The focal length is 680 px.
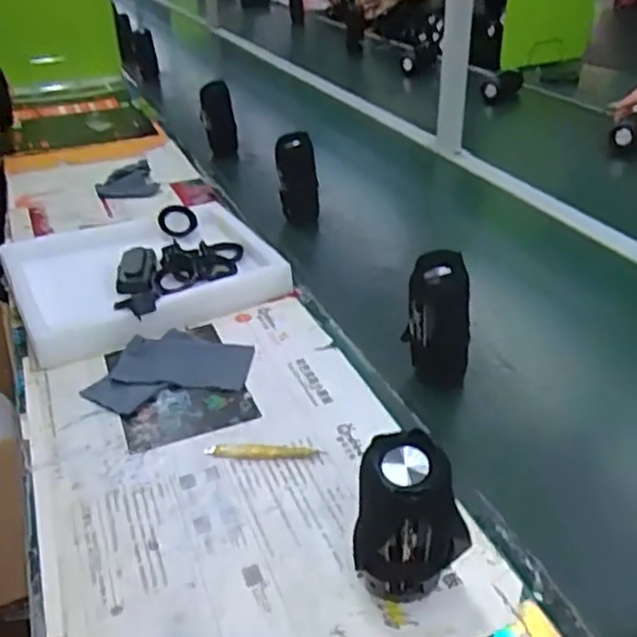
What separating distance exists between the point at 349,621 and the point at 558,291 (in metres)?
0.77

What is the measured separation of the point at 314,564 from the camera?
0.59 m

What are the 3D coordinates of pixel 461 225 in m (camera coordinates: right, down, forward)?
(0.276, -0.180, 1.317)

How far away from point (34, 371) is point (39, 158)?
35.90 inches

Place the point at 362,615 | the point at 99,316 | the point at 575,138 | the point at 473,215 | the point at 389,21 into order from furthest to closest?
the point at 389,21 → the point at 575,138 → the point at 473,215 → the point at 99,316 → the point at 362,615

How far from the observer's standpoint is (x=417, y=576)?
1.701 feet

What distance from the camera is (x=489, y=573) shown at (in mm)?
569

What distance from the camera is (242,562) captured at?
59.4 centimetres

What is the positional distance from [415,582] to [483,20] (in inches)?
83.21

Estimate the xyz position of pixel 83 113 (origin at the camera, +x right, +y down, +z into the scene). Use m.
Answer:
(-0.647, -0.566, 1.881)

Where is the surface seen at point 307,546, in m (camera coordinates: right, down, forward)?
(-0.010, 0.203, 0.605)

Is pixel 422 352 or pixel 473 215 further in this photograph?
pixel 473 215

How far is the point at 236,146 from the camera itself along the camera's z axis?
5.181 feet

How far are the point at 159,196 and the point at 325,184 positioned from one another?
0.33m

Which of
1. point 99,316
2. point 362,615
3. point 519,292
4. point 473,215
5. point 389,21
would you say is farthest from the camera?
point 389,21

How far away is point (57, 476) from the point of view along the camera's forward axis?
2.279ft

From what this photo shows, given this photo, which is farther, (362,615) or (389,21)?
(389,21)

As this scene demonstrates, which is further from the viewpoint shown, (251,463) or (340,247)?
(340,247)

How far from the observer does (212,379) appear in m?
0.81

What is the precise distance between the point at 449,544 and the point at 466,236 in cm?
87.5

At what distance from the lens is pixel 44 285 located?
960mm

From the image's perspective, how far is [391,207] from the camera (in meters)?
1.36

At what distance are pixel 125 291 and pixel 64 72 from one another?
166.6 cm
